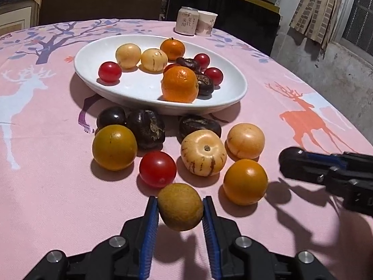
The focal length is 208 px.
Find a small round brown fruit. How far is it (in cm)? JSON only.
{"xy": [180, 207], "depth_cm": 10.6}
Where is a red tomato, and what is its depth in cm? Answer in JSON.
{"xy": [157, 168], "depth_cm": 15.5}
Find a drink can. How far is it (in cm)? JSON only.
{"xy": [188, 20], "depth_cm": 54.3}
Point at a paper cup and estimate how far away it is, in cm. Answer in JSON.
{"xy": [207, 23], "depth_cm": 57.5}
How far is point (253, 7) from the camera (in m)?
1.274
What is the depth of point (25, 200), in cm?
12.5
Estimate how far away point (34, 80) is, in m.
0.247
